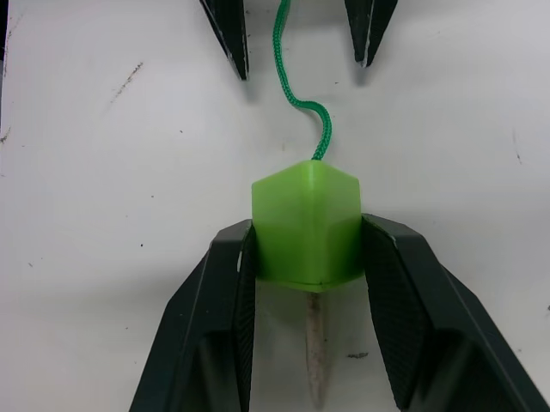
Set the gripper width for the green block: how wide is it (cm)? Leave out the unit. 2.9
